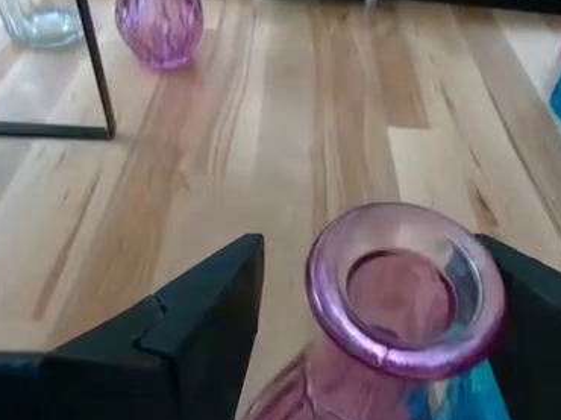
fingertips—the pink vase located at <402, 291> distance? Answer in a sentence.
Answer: Right now, the pink vase located at <402, 291> is 0.020 metres from the gripper tips.
